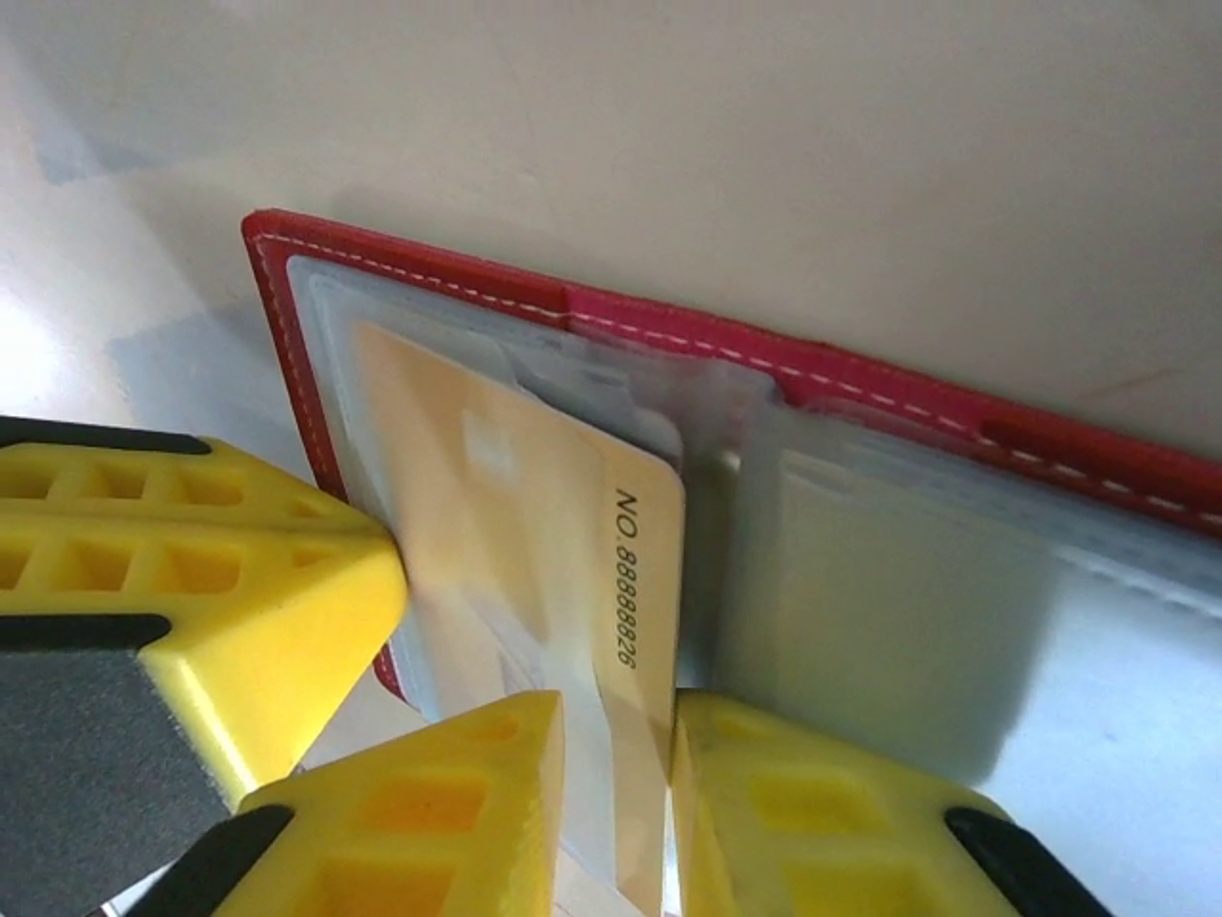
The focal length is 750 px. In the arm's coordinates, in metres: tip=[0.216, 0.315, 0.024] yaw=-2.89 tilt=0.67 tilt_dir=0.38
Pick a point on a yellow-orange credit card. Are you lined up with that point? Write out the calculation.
Yellow-orange credit card: at (516, 518)
Where the gripper would land, going straight down: (624, 720)
Gap right in the image ≈ -0.018 m
Gap up in the image ≈ 0.022 m
Image right, in the arm's axes = (cos(yaw), sin(yaw)) = (cos(-2.89), sin(-2.89)) = (-0.969, -0.249)
Image up, in the arm's axes = (-sin(yaw), cos(yaw)) = (0.249, -0.969)
Move = gap right * image right + gap up * image up = -0.018 * (-0.969, -0.249) + 0.022 * (0.249, -0.969) = (0.023, -0.017) m
New position = tip + move = (0.216, 0.315) + (0.023, -0.017) = (0.239, 0.298) m
Length of the move = sqrt(0.023^2 + (-0.017)^2) = 0.029 m
Lined up (within 0.02 m)? 0.029 >= 0.02, so no
